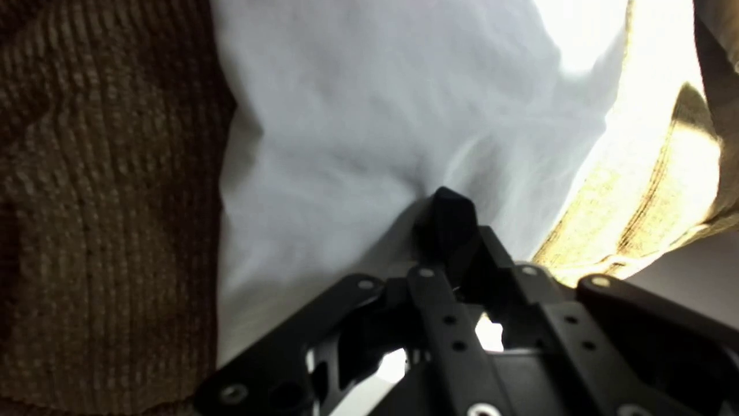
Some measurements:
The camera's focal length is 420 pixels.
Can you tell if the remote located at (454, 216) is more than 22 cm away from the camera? No
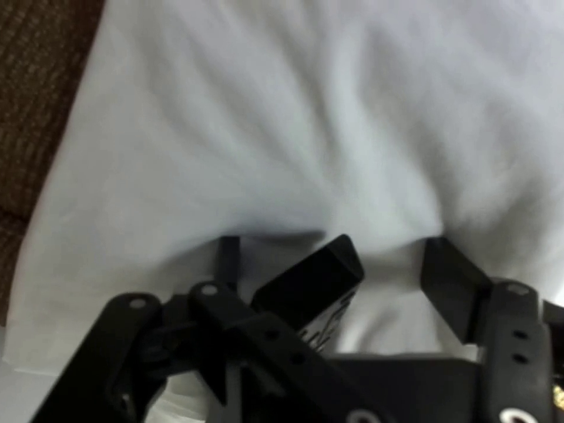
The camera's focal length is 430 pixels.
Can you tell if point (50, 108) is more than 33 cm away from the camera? No
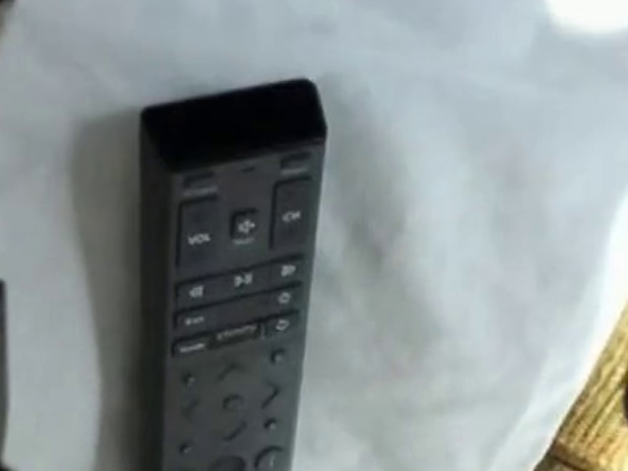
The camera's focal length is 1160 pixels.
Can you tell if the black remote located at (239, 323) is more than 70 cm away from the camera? No
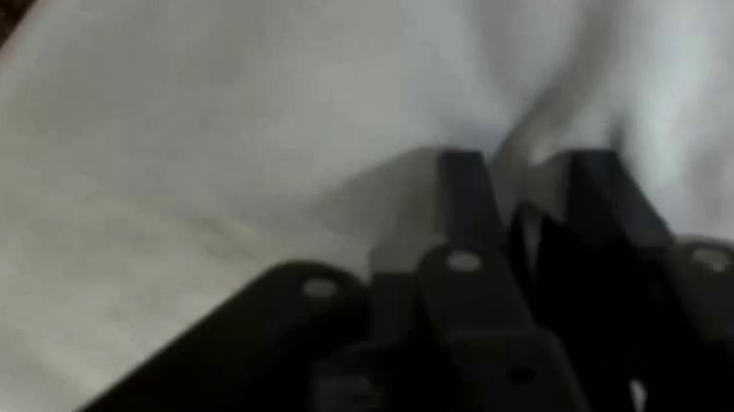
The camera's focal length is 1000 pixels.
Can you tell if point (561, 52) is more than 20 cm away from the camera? No
